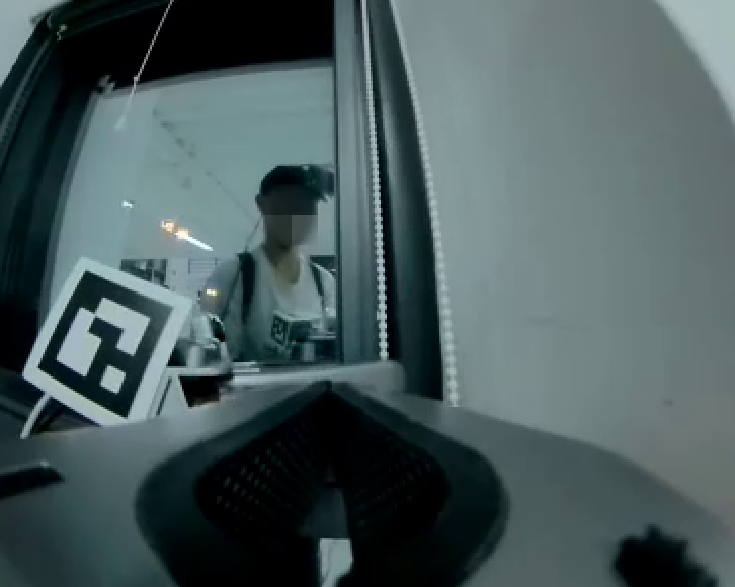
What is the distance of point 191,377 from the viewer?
12.4cm

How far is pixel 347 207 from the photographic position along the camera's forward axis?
299 millimetres

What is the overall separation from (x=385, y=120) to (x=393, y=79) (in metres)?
0.057

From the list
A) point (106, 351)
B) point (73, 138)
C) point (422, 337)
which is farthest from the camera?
point (73, 138)

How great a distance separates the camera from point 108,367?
11.1 centimetres

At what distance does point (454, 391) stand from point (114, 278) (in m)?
0.230

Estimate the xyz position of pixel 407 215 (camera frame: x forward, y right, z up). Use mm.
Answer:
(260, 36, 67)

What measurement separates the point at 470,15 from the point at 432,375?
25.1 cm

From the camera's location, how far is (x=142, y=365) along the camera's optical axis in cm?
11.5

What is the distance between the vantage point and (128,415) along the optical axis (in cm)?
10.8

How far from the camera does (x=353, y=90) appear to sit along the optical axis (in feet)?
1.019

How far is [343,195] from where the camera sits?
0.300m

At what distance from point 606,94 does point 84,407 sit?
0.222 meters

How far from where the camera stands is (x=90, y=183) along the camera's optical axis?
50.3cm

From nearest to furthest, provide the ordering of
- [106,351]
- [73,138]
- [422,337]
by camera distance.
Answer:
[106,351] < [422,337] < [73,138]

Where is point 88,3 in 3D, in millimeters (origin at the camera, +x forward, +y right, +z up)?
(290, -576, 569)

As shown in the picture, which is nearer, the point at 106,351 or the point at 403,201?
the point at 106,351

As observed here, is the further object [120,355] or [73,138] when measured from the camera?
[73,138]

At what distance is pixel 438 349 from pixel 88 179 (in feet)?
2.610

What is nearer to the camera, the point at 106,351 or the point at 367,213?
the point at 106,351

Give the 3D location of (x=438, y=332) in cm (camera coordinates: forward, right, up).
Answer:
(25.3, 5.8, -3.3)

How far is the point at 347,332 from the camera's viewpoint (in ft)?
0.954

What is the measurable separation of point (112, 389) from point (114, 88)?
2.726ft
